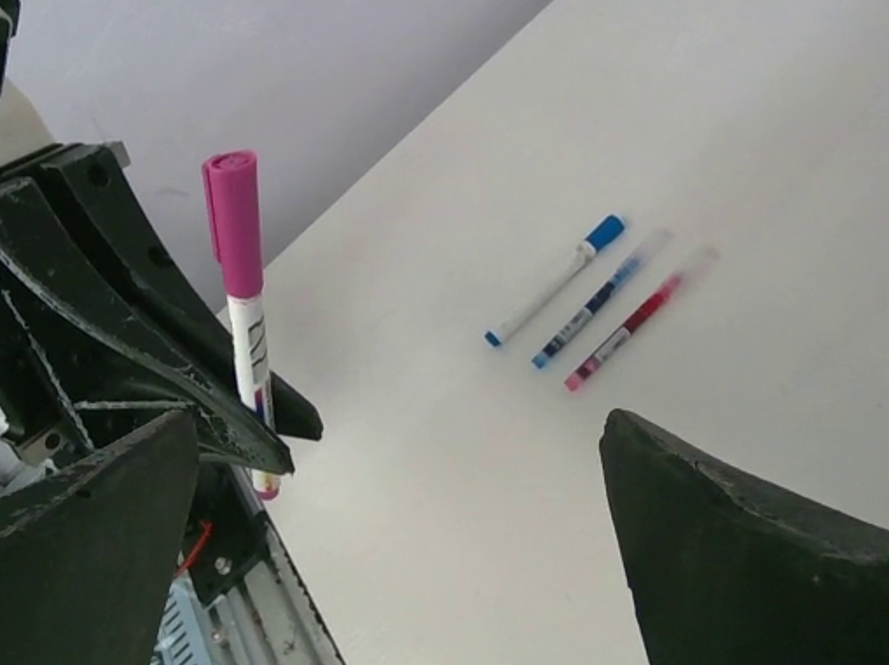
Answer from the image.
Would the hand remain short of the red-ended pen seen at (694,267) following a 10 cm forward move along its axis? Yep
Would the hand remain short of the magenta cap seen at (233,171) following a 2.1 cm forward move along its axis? Yep
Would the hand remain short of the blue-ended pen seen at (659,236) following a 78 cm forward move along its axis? Nope
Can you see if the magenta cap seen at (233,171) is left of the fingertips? Yep
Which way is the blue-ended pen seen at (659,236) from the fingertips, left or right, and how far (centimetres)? Right 20.0 cm
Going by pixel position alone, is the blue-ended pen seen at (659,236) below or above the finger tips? Above
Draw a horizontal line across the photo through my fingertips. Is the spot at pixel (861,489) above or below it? Below
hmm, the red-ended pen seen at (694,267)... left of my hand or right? Right
